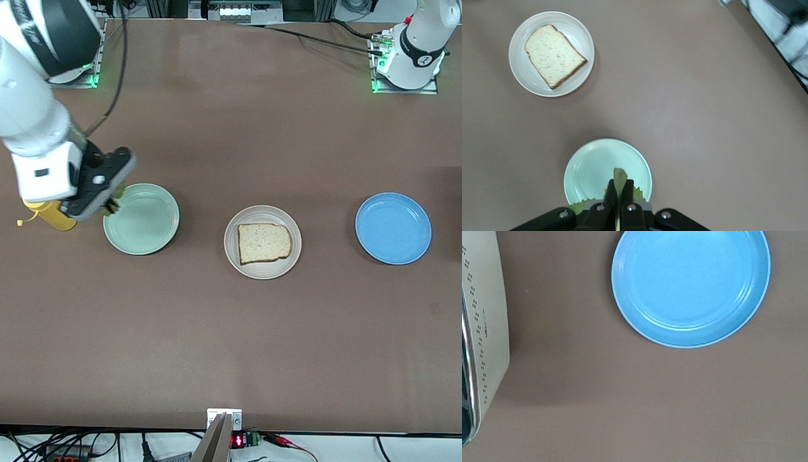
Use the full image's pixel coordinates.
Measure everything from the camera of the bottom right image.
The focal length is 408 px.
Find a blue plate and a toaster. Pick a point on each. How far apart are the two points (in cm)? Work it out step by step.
Blue plate: pixel (691, 269), depth ≈ 52.5 cm
Toaster: pixel (474, 305), depth ≈ 39.9 cm
Difference across the image ≈ 25.2 cm
Depth difference = 52.5 − 39.9 = 12.6 cm
Straight-line distance = √(difference across the image² + depth difference²) = √(25.2² + 12.6²) = 28.2 cm
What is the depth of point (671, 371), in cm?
57.7
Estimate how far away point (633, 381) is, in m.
0.58
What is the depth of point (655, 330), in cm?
54.3
